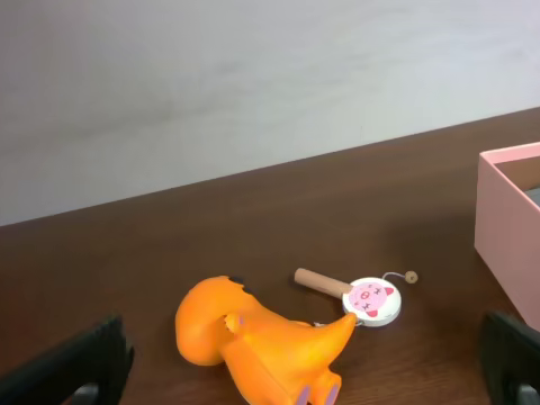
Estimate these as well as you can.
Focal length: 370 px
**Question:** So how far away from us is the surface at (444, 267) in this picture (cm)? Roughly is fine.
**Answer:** 33 centimetres

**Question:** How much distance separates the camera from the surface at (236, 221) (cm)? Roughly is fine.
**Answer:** 50 centimetres

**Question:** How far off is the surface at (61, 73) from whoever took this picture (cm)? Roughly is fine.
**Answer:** 56 centimetres

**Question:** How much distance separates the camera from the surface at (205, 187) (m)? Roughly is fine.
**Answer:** 0.62 metres

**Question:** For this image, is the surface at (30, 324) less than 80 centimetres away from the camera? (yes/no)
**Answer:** yes

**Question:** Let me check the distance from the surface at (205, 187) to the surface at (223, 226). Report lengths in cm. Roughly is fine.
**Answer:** 14 centimetres

